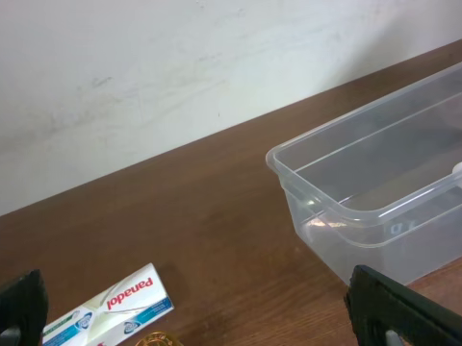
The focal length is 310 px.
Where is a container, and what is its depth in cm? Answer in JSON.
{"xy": [386, 215], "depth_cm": 19.7}
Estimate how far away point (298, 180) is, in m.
0.252
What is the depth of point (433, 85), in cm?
32.7
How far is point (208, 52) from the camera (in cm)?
56.5
